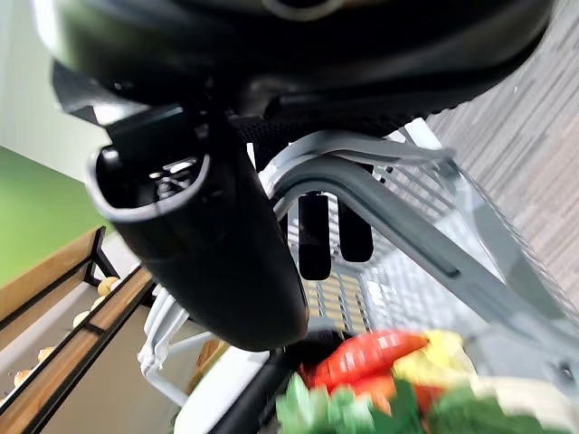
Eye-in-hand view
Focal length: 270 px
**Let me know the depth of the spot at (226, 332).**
0.071 metres

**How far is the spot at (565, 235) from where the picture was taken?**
0.738 metres

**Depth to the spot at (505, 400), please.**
0.173 metres

